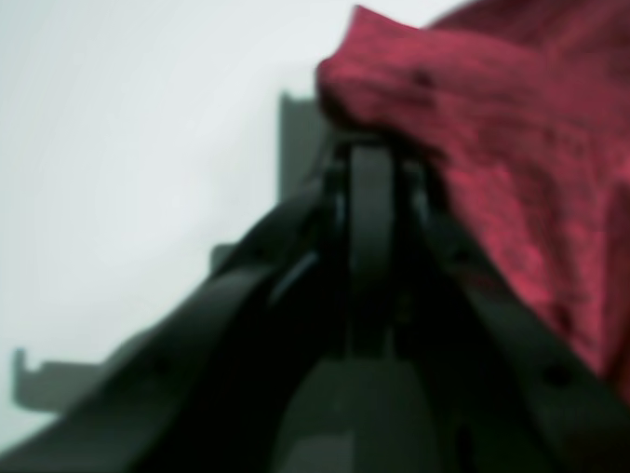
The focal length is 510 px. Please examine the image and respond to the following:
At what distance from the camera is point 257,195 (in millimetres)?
131

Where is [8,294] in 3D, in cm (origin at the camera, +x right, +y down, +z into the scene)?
(-8.0, 1.5, 14.3)

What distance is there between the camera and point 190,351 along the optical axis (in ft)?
0.226

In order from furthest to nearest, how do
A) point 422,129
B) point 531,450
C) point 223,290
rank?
point 422,129 > point 223,290 > point 531,450

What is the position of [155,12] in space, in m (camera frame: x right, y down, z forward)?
(-0.043, -0.061, 0.141)

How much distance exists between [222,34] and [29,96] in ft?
0.183

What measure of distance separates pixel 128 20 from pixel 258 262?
0.093 meters

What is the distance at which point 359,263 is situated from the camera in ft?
0.343

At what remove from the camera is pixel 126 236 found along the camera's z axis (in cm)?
13.6

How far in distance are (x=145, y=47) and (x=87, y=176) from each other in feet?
0.125

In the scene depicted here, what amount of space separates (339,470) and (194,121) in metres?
0.094

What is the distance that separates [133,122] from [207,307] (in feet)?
0.265

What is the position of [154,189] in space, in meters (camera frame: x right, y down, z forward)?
(-0.041, -0.012, 0.135)

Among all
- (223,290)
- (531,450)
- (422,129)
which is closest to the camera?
(531,450)

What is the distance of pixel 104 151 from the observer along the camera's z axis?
0.456 ft

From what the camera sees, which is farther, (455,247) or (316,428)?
(316,428)

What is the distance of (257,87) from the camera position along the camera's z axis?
13.4 cm

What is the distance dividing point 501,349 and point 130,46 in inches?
4.93

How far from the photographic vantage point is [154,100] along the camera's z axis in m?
0.138

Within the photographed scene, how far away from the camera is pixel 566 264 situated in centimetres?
11.7

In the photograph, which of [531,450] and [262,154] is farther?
[262,154]

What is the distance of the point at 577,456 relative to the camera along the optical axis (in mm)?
52

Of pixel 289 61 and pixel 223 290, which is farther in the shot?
pixel 289 61
